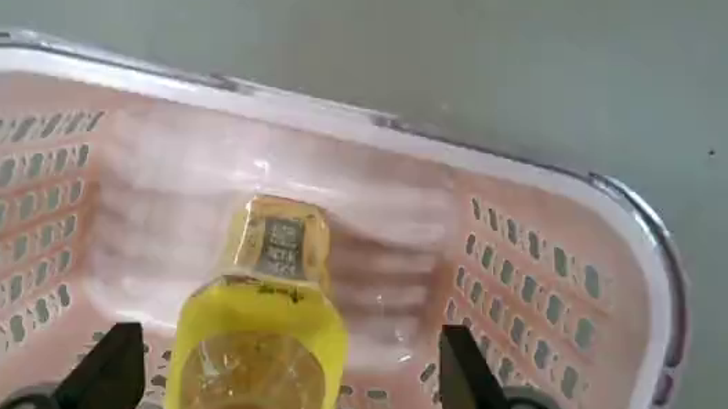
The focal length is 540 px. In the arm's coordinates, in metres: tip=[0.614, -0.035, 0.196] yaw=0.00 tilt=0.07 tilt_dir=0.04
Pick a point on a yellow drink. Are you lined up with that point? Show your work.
Yellow drink: at (253, 353)
Spot straight below the gripper: (294, 291)
Error right in the image ≈ -0.012 m
Error up in the image ≈ -0.010 m
Image right, in the arm's axes = (cos(yaw), sin(yaw)) = (cos(0.00), sin(0.00)) = (1.000, 0.000)
Image up, in the arm's axes = (-sin(yaw), cos(yaw)) = (0.000, 1.000)
Move = error right * image right + error up * image up = -0.012 * (1.000, 0.000) + (-0.010) * (0.000, 1.000) = (-0.012, -0.010) m
Goal = tip + move = (0.614, -0.035) + (-0.012, -0.010) = (0.602, -0.045) m
Distance to move = sqrt((-0.012)^2 + (-0.010)^2) = 0.016 m
Lined up (within 0.02 m)? 0.016 < 0.02, so yes
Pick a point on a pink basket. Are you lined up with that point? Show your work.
Pink basket: at (540, 278)
Spot straight below the gripper: (294, 291)
Error right in the image ≈ 0.116 m
Error up in the image ≈ -0.017 m (as if seen from straight overhead; perspective puts the point's pixel above the landing spot)
Image right, in the arm's axes = (cos(yaw), sin(yaw)) = (cos(0.00), sin(0.00)) = (1.000, 0.000)
Image up, in the arm's axes = (-sin(yaw), cos(yaw)) = (0.000, 1.000)
Move = error right * image right + error up * image up = 0.116 * (1.000, 0.000) + (-0.017) * (0.000, 1.000) = (0.116, -0.017) m
Goal = tip + move = (0.614, -0.035) + (0.116, -0.017) = (0.730, -0.052) m
Distance to move = sqrt(0.116^2 + (-0.017)^2) = 0.117 m
Lined up (within 0.02 m)? 0.117 >= 0.02, so no
